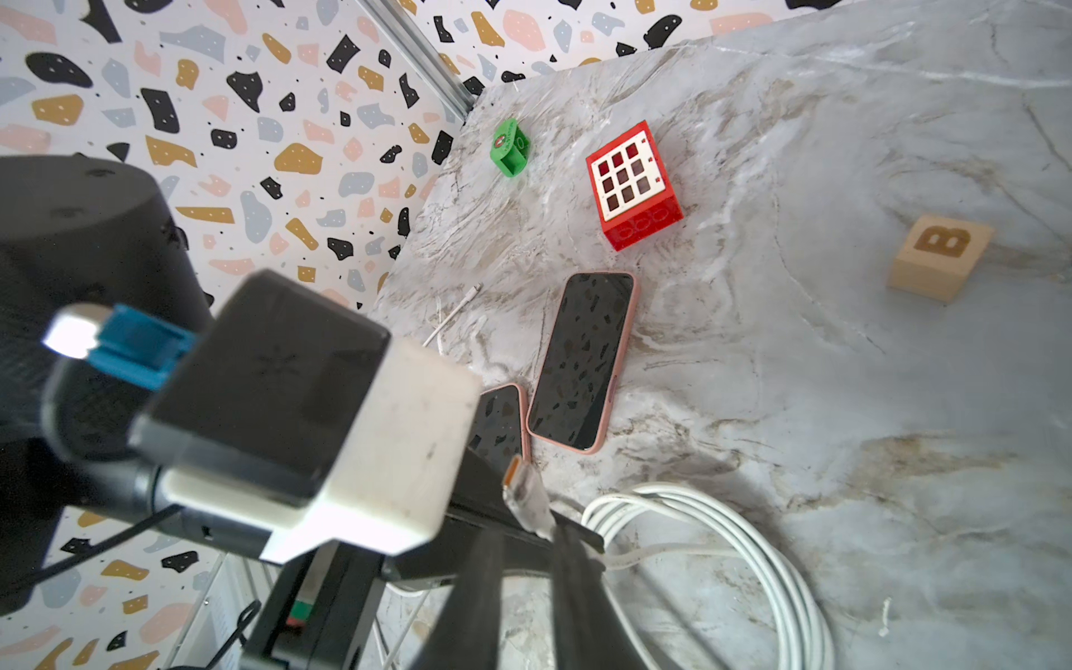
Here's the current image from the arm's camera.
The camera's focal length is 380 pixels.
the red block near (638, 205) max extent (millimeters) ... 97
